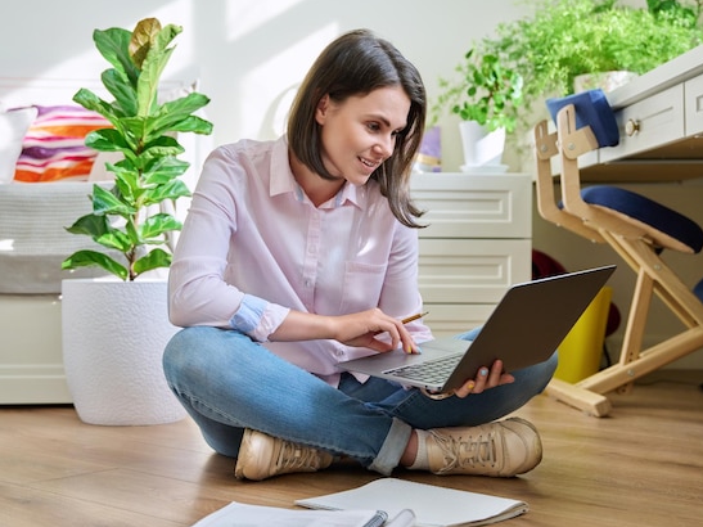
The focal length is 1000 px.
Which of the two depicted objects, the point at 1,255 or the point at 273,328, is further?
the point at 1,255

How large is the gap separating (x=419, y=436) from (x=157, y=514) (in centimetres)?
45

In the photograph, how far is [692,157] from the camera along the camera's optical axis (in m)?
2.65

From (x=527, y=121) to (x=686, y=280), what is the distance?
0.76 metres

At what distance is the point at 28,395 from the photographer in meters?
2.50

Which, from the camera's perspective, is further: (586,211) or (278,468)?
(586,211)

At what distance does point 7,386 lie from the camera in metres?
2.49

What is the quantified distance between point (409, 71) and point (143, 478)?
0.78m

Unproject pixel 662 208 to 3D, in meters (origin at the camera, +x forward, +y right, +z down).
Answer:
(2.42, 0.76, -0.13)

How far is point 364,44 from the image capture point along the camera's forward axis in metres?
1.59

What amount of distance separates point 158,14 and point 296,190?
1878 millimetres

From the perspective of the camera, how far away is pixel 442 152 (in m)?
3.40

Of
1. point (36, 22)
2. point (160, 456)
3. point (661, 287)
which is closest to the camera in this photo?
point (160, 456)

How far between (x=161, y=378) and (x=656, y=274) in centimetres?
123

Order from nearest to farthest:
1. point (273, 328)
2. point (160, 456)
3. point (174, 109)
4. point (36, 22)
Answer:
point (273, 328) < point (160, 456) < point (174, 109) < point (36, 22)

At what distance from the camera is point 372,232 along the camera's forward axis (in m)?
1.70

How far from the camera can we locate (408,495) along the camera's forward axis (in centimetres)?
140

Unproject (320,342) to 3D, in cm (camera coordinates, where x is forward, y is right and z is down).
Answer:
(168, -5, 13)

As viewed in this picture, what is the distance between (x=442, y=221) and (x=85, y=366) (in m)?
1.11

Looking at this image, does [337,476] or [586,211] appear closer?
[337,476]

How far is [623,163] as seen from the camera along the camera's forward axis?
271 centimetres

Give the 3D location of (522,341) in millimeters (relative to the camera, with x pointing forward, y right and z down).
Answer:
(1401, 241, 109)

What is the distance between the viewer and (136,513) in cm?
137
